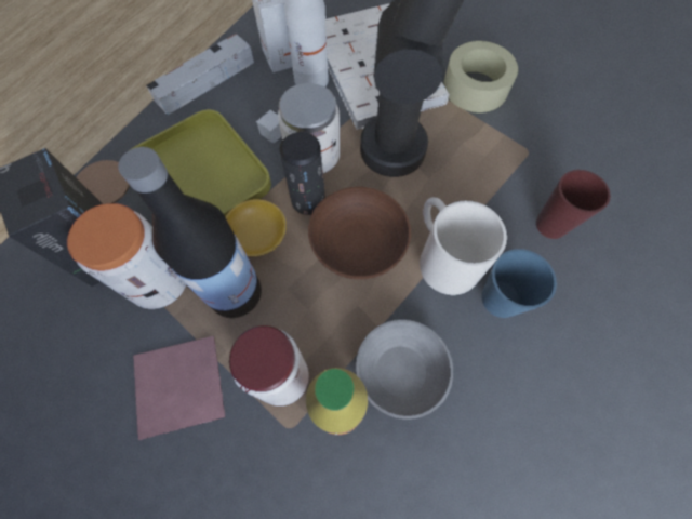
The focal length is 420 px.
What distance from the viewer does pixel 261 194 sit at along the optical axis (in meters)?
0.645

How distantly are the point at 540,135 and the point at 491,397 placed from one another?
0.442 m

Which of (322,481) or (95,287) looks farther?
(95,287)

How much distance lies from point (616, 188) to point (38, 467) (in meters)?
0.892

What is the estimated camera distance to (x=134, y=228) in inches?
18.30

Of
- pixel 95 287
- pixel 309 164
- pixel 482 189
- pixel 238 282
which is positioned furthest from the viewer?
pixel 482 189

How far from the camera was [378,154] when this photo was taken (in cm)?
64.6

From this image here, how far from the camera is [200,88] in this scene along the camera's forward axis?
72.7 centimetres

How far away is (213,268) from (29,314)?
34.5cm

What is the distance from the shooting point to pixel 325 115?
575 millimetres

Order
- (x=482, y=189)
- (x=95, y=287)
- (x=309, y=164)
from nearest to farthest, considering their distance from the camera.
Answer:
(x=309, y=164), (x=95, y=287), (x=482, y=189)

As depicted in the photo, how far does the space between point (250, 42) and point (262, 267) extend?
461 mm

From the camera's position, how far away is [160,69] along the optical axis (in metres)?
1.586

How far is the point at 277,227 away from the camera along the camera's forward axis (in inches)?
24.63

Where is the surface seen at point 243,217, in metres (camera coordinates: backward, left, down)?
(-0.631, 0.154, -0.063)

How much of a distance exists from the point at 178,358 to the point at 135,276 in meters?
0.133

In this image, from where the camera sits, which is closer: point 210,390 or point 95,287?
point 210,390

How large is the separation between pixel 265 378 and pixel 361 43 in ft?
2.050

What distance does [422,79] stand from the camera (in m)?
0.495

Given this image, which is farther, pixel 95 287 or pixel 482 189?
pixel 482 189

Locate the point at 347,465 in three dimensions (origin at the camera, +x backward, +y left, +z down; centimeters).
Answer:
(-50.7, -0.2, 24.9)

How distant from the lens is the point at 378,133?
62.8cm

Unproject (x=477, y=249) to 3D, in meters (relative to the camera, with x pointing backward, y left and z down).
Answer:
(-0.601, -0.188, -0.015)
